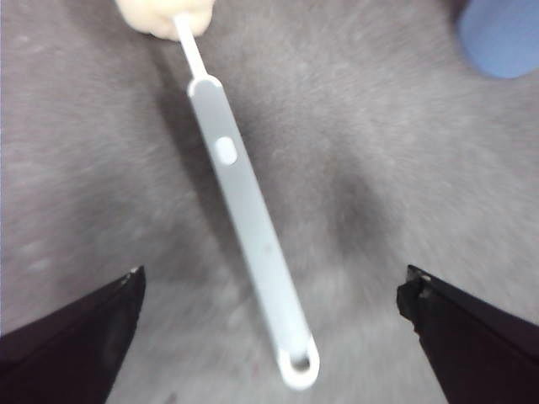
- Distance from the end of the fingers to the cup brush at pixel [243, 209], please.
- 2.8 inches
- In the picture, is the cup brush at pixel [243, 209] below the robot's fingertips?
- no
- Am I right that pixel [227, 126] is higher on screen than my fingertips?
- yes
